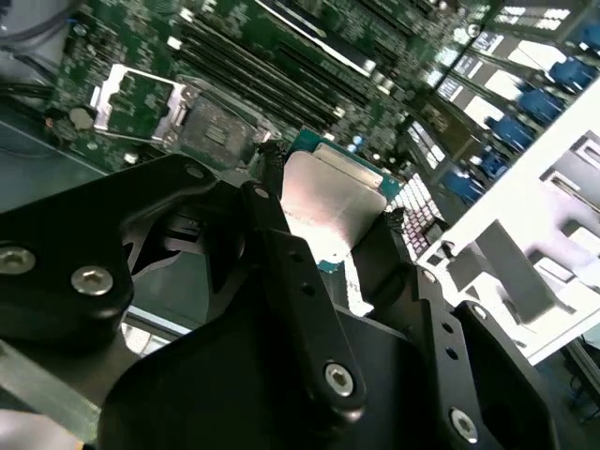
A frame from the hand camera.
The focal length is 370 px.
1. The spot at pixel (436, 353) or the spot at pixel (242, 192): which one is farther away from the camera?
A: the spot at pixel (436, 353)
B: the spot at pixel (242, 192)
B
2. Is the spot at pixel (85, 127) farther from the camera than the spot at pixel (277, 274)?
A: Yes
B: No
A
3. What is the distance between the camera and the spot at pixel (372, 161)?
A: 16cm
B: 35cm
B
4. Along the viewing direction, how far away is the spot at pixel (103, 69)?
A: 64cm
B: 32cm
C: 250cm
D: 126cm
B
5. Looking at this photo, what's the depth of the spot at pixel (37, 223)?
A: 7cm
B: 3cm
A
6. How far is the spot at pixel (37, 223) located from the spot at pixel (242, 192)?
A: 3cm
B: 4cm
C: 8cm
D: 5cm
D
